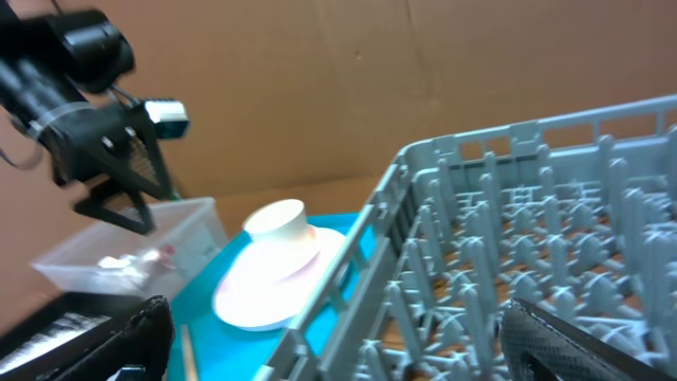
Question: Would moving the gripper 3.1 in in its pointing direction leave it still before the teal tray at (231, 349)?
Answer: yes

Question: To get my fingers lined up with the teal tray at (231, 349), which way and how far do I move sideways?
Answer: left: 4.6 in

